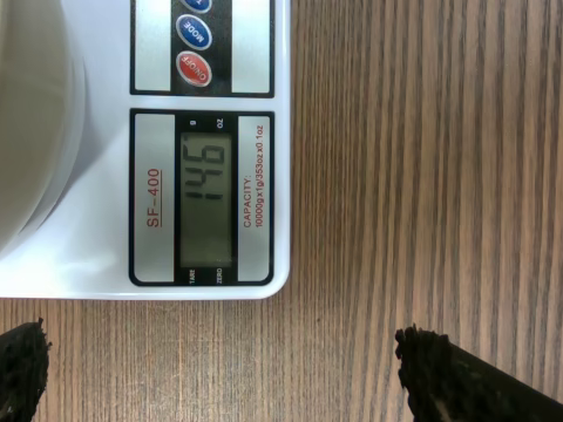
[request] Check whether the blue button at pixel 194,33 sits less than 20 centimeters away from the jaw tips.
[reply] Yep
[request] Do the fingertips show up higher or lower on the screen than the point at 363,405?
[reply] Higher
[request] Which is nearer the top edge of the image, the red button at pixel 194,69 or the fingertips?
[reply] The red button at pixel 194,69
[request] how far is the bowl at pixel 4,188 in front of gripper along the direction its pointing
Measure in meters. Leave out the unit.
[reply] 0.011
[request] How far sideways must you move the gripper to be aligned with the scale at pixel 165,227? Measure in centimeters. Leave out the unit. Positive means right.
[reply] -2.5
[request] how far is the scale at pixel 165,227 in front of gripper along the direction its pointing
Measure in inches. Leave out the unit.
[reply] 2.3
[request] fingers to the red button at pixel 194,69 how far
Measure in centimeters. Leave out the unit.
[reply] 10.4
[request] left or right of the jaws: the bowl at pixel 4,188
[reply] left
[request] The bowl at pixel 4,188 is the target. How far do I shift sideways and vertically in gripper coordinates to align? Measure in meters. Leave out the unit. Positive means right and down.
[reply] -0.053, -0.038
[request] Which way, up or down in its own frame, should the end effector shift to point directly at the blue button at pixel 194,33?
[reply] up
